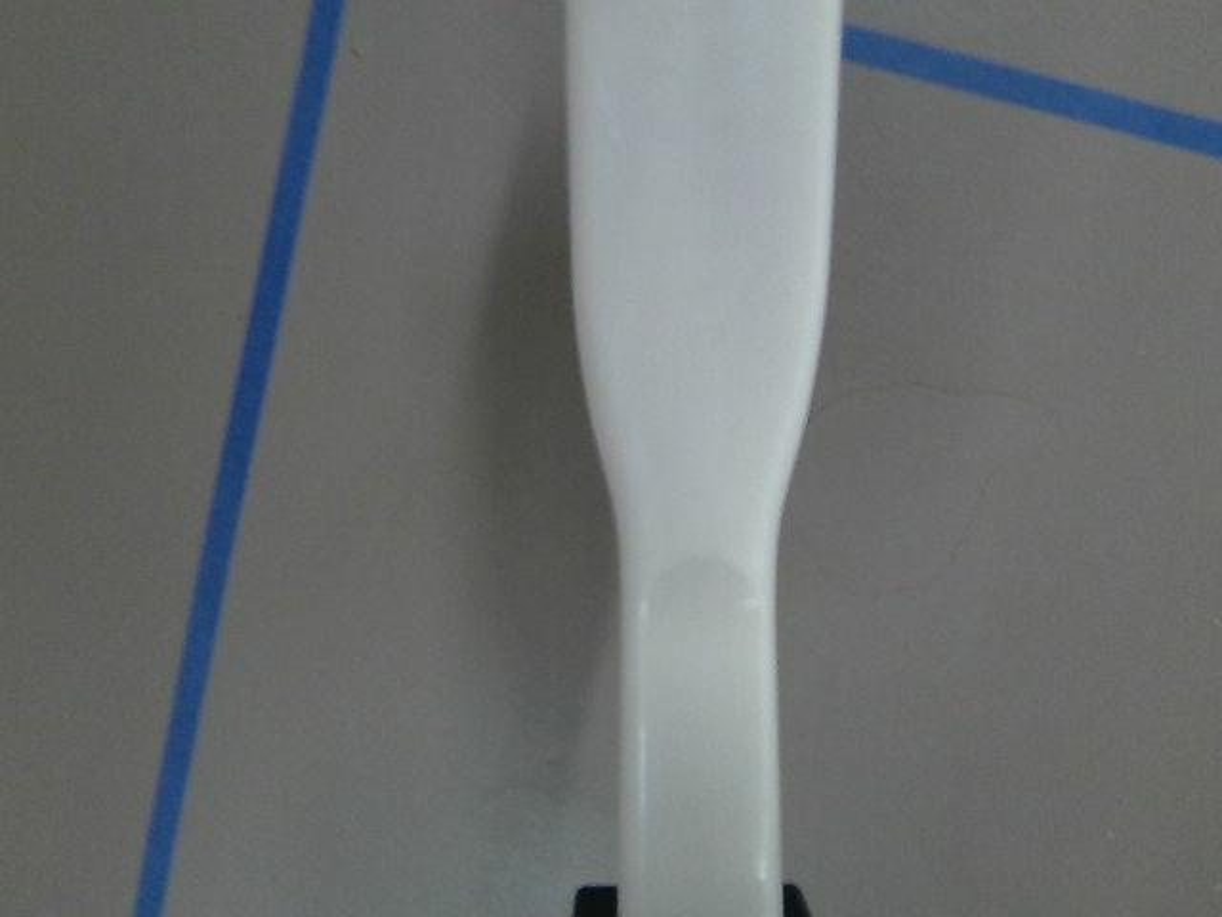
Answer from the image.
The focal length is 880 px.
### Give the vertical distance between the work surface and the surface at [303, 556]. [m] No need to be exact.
0.00 m

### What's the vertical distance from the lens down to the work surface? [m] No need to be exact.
0.28 m

